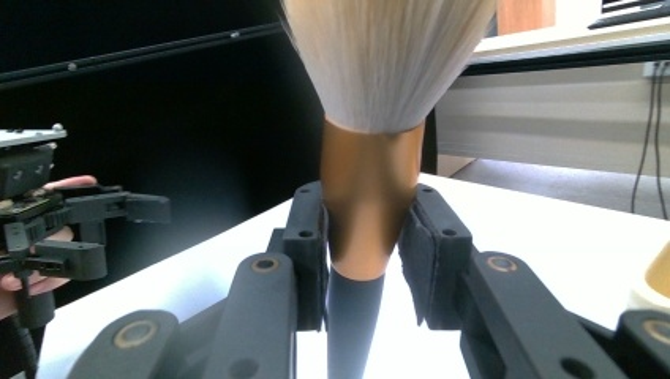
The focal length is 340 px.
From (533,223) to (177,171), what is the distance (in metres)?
1.125

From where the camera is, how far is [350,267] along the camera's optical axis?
0.332 ft

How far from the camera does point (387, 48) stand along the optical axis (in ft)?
0.212

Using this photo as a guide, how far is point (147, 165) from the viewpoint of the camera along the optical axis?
113.4 cm

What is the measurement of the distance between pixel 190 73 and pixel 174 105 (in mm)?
125

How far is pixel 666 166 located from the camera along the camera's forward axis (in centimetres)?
114.4

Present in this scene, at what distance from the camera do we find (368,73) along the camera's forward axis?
68 millimetres

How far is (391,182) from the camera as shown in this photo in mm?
85

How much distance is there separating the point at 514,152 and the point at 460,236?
5.378ft

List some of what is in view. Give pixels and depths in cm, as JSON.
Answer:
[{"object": "big makeup brush", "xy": [372, 142], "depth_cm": 7.9}]

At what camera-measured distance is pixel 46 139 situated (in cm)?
27.5

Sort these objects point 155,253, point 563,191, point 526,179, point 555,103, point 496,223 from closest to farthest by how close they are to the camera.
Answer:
1. point 496,223
2. point 155,253
3. point 555,103
4. point 563,191
5. point 526,179

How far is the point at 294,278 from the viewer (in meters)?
0.073

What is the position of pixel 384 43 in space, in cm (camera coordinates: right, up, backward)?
(0.9, 2.7, -6.4)

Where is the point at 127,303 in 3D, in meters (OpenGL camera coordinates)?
(-0.260, -0.145, -0.429)

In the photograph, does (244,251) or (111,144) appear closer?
(244,251)

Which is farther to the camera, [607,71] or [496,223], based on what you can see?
[607,71]

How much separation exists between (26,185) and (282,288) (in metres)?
0.315
